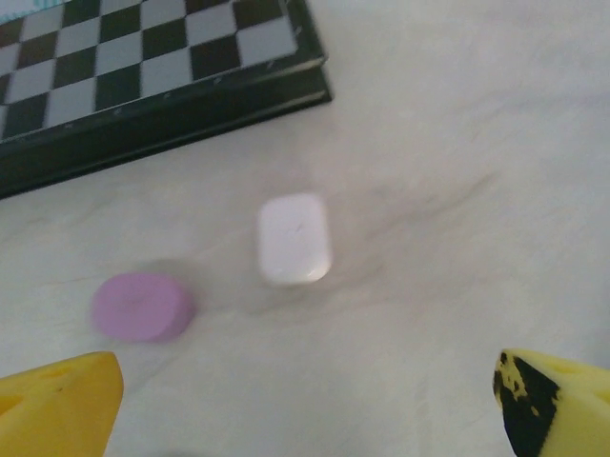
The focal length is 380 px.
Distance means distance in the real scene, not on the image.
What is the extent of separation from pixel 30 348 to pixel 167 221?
12.4 centimetres

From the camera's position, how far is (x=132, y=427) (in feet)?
0.71

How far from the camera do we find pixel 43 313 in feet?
0.85

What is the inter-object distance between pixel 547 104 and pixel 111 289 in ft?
1.04

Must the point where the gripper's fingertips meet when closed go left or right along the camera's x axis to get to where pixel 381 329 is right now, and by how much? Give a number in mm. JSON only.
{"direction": "right", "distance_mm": 45}

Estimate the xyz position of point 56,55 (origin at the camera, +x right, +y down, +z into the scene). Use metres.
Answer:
(-0.210, -0.150, 0.320)

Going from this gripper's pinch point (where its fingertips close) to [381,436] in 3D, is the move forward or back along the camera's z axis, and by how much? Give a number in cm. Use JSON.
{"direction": "forward", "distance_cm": 10.0}

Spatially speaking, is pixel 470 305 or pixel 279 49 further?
pixel 279 49

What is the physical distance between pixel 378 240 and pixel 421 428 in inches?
4.24

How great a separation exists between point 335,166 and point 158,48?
0.17 m

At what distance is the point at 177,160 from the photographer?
0.30 m

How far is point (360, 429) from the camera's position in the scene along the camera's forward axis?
196 millimetres

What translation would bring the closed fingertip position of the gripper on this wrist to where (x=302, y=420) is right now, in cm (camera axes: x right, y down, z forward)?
(0.0, 6.9, 11.0)

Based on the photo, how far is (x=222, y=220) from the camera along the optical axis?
0.874 ft

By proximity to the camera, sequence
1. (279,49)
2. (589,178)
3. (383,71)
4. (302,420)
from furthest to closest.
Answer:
(383,71), (279,49), (589,178), (302,420)

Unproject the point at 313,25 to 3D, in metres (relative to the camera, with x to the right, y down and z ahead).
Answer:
(0.009, -0.151, 0.274)

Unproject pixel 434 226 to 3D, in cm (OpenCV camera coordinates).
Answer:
(8.4, -0.2, 23.6)

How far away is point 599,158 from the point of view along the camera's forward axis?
0.773 feet

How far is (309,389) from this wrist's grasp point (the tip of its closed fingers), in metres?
0.13

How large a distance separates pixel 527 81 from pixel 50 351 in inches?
15.08

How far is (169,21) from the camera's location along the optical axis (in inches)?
12.23

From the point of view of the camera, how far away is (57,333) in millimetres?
252

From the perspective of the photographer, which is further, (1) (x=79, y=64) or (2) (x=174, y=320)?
(1) (x=79, y=64)

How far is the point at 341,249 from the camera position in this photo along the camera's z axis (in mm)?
241

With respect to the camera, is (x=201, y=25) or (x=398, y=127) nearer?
(x=398, y=127)

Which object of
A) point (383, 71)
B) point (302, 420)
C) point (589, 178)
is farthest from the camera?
point (383, 71)

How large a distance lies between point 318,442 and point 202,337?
9.1cm
